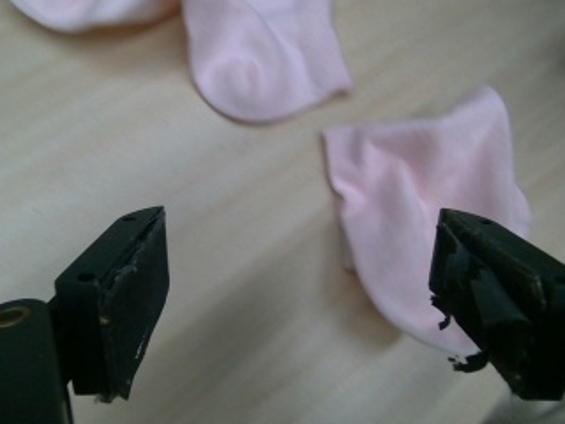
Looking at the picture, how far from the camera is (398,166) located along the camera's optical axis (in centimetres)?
18.4

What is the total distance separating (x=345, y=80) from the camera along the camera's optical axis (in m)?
0.196

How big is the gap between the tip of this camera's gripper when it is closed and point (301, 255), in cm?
4.9

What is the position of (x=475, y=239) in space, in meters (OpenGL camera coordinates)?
(0.043, -0.006, -0.087)

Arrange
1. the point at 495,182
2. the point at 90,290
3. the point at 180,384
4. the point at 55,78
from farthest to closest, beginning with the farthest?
the point at 495,182 → the point at 55,78 → the point at 180,384 → the point at 90,290

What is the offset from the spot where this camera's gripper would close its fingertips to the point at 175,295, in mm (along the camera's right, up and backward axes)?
(-46, -24, -31)

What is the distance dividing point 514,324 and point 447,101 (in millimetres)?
163

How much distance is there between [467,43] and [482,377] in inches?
7.14

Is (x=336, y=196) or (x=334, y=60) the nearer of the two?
(x=336, y=196)

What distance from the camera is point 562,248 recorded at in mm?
193

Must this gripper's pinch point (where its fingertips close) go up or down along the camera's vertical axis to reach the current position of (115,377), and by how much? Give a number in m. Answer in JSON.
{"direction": "down", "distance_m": 0.022}

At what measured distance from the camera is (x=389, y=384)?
0.152 m

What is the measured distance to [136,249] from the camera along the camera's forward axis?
80 millimetres

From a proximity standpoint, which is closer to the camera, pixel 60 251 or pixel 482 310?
pixel 482 310

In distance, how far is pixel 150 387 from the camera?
13.3 cm

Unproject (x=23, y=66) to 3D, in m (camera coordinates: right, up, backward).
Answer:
(-0.112, 0.063, -0.159)

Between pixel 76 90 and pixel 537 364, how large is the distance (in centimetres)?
18.1

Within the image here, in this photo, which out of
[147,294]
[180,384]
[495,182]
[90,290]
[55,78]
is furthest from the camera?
[495,182]

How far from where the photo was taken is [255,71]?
0.185 metres

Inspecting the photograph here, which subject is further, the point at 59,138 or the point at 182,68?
the point at 182,68

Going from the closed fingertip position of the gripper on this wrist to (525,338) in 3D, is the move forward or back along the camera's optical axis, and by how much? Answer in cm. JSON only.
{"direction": "back", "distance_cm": 4.3}

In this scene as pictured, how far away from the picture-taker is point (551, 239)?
0.193m

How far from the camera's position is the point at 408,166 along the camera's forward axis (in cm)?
18.5

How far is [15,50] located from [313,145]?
0.138 metres

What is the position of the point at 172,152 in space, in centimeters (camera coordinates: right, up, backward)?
(-4.7, 2.5, -16.3)

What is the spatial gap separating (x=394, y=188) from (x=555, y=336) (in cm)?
11.6

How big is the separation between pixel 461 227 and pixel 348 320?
0.254 feet
